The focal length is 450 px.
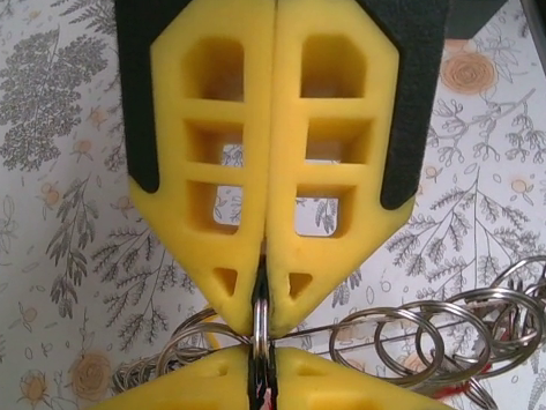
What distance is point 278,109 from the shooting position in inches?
2.96

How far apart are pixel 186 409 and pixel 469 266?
0.807 feet

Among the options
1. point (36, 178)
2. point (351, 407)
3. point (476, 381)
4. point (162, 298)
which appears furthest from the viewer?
point (36, 178)

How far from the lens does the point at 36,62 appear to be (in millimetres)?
403

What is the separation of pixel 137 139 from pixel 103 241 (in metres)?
0.259

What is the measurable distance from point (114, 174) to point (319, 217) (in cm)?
15.9

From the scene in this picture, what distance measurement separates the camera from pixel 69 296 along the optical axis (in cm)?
30.2

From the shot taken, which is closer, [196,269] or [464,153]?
[196,269]

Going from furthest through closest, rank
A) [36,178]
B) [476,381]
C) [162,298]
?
1. [36,178]
2. [162,298]
3. [476,381]

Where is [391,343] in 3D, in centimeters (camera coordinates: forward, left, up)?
(26.5, -6.9, -8.1)

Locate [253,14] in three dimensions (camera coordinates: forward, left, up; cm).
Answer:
(7.1, 0.3, 3.0)

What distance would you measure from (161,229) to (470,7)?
3.45 inches

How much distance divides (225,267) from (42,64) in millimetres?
401

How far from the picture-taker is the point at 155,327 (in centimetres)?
28.6

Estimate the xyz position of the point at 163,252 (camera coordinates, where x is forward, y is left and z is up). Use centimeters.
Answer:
(30.7, 7.6, -3.3)

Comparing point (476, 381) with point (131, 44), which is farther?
point (476, 381)

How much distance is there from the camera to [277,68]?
0.073 metres

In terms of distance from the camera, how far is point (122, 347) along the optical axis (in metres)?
0.283

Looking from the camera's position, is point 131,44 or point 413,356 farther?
point 413,356

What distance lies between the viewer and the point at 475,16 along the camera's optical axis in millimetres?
111

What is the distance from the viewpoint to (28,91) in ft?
1.275

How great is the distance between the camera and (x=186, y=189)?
0.269 ft

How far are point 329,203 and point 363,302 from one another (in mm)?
69
